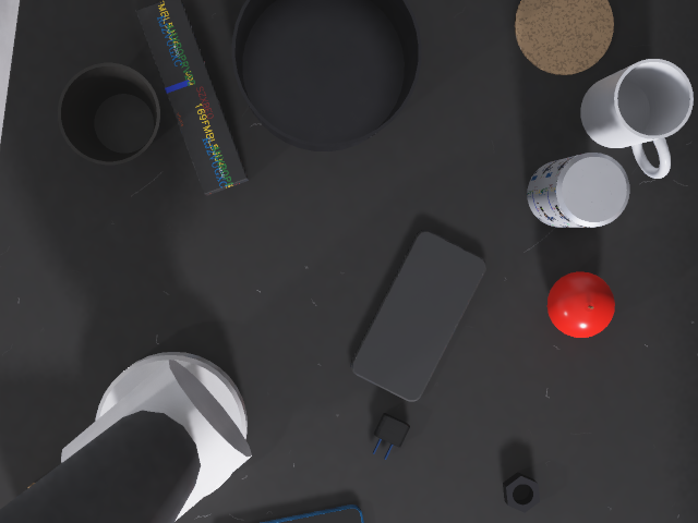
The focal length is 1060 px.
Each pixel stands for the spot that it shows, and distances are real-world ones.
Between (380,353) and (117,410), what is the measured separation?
0.906 ft

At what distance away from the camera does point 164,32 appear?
993 millimetres

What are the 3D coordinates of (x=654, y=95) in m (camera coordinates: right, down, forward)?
(0.297, -0.162, 1.034)

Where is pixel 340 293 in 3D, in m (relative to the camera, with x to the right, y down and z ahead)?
(-0.008, 0.032, 1.049)

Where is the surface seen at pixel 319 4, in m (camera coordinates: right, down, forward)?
(-0.029, -0.251, 1.035)

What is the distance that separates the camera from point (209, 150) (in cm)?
99.8

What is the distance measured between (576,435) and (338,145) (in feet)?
1.261

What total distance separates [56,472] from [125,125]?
481mm

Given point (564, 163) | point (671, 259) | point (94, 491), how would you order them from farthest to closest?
point (671, 259), point (564, 163), point (94, 491)

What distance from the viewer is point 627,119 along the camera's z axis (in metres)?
1.056

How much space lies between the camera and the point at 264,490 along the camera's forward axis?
1.050 metres

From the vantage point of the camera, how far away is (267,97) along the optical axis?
1035 millimetres

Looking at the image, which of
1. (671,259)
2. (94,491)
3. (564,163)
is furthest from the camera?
(671,259)

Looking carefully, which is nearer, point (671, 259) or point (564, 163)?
point (564, 163)

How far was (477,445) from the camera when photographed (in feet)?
3.481

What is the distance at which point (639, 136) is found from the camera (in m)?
0.951

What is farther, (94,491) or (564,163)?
(564,163)

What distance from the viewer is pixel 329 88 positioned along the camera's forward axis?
1.038m

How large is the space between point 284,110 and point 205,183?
0.110 metres

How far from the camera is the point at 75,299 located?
1.034m

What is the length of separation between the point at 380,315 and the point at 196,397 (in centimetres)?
22.7

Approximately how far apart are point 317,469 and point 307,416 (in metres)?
0.053

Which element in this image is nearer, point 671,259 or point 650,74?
point 650,74
